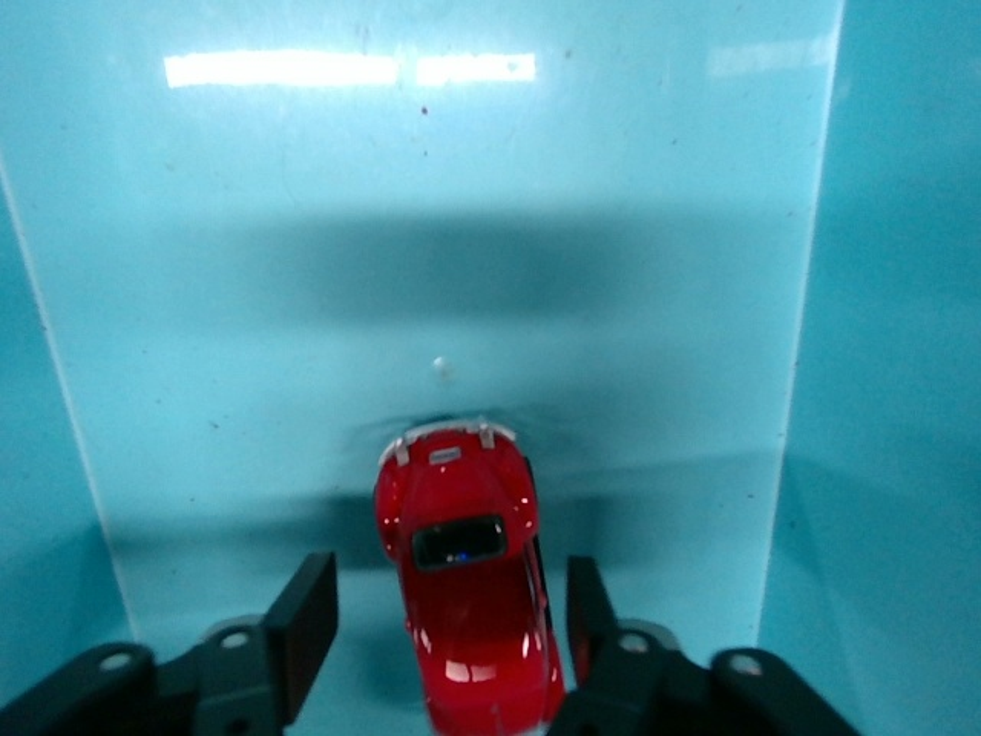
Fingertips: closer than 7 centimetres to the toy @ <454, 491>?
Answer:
Yes.
